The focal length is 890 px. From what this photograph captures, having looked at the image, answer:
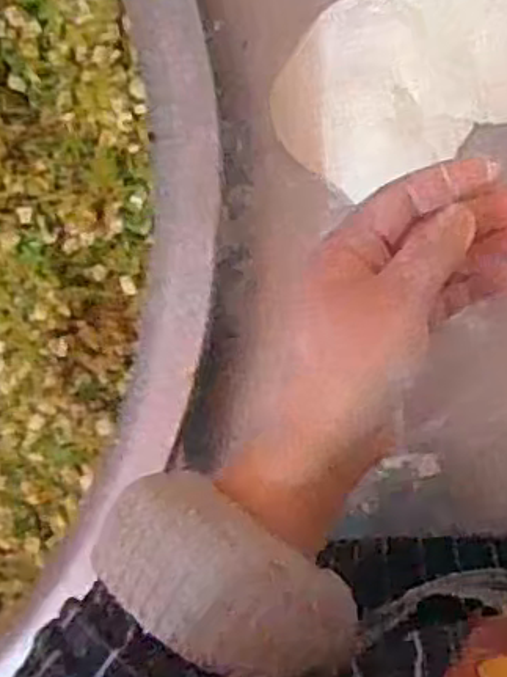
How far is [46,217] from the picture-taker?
21.45 inches

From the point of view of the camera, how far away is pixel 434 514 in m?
0.49

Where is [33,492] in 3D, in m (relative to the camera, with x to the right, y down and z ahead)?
(-0.133, 0.094, 0.550)

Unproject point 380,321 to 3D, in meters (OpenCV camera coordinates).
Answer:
(0.048, -0.006, 0.332)

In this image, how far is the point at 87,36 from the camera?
0.53 meters

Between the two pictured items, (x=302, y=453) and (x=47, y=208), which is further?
(x=47, y=208)

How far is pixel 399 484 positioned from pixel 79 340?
208mm

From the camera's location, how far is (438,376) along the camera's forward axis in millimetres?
493

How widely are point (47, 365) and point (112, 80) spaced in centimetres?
17.0

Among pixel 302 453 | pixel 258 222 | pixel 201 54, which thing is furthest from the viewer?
pixel 258 222

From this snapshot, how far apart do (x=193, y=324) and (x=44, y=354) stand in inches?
4.86

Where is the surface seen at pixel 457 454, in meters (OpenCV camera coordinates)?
(0.115, 0.065, 0.493)

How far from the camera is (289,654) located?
1.065 ft

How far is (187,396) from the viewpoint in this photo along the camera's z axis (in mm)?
448

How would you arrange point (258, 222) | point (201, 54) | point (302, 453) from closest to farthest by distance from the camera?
point (302, 453) → point (201, 54) → point (258, 222)

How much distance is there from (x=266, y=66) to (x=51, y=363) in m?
0.21

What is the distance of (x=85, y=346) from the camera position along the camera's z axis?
0.54 m

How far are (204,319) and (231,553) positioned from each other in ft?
0.53

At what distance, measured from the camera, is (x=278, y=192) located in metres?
0.51

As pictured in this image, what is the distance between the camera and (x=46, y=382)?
1.734ft

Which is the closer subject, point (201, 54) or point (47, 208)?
point (201, 54)

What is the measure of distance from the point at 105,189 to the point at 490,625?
360 millimetres

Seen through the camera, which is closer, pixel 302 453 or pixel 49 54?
pixel 302 453
